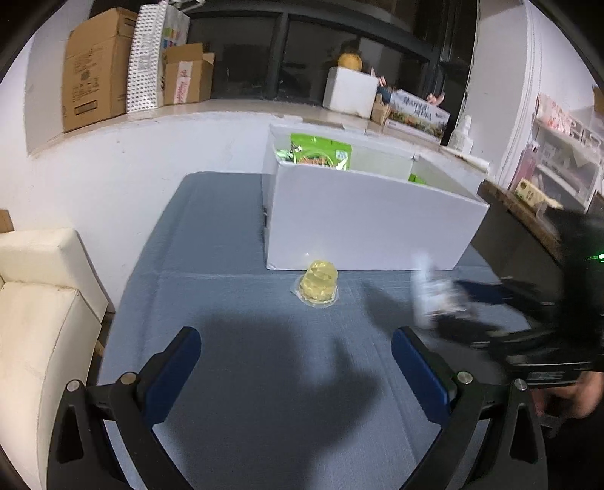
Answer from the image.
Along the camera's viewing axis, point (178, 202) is 13.1 inches out.
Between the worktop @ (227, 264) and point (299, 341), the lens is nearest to point (299, 341).
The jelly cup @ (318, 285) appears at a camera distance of 8.7 inches.
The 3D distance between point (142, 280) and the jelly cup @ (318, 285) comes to 7.3 inches.
